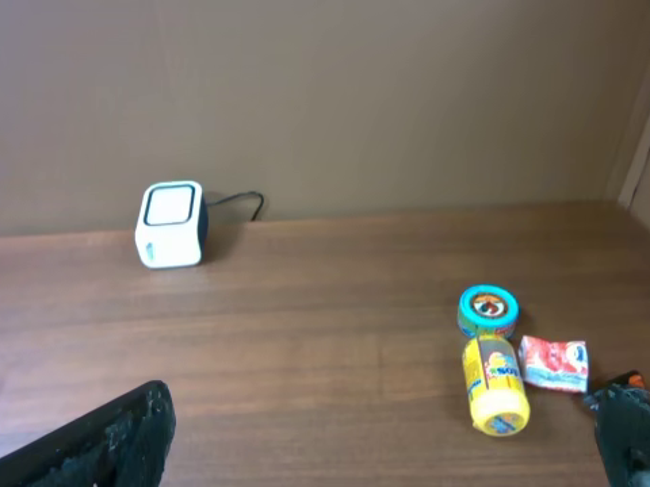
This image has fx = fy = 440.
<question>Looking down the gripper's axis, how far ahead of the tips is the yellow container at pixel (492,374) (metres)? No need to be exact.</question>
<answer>0.27 m.</answer>
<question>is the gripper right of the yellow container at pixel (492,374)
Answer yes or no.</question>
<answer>No.</answer>
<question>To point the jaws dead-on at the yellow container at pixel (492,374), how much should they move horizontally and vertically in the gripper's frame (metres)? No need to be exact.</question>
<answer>0.11 m to the right, 0.23 m down.</answer>
